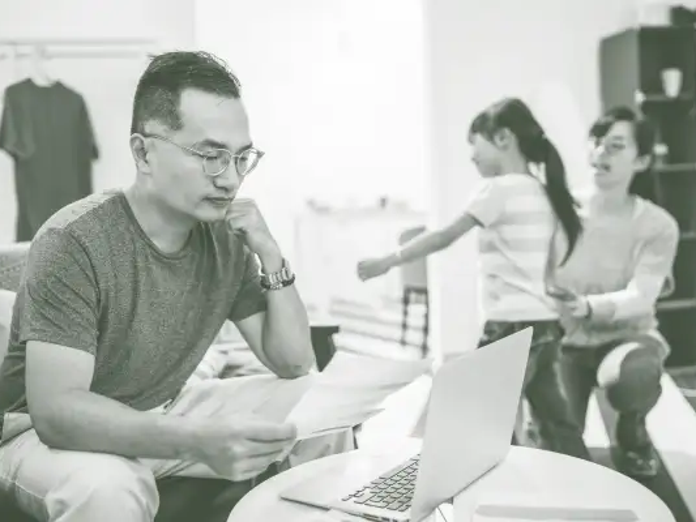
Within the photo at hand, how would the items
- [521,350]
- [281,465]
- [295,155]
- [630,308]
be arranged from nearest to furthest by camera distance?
[521,350] → [281,465] → [630,308] → [295,155]

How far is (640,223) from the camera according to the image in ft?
9.01

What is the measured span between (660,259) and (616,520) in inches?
68.1

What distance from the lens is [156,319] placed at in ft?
4.97

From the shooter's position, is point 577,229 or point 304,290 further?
point 304,290

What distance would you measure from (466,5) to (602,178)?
6.22ft

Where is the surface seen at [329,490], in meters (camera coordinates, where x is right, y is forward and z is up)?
(-0.03, 1.28, -0.36)

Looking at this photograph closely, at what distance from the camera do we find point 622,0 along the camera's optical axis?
177 inches

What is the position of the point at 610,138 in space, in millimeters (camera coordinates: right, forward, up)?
(900, 2806, 419)

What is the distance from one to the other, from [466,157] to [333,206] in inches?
48.2

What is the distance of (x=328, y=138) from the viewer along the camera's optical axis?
5.42m

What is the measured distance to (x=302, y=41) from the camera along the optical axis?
5301mm

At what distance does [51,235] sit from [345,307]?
4160 mm

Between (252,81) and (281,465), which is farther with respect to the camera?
(252,81)

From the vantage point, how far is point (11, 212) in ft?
14.0

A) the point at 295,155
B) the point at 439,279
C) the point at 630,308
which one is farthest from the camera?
the point at 295,155

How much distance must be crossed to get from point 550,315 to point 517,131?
1.94 feet

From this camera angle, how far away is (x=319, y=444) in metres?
1.62

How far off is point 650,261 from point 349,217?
2.97 m

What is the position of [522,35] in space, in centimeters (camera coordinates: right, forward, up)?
(95, 444, 122)

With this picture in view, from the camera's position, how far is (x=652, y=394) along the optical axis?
2.59 meters

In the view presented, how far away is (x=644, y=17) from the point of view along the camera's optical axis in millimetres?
4178

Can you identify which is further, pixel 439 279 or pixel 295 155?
pixel 295 155
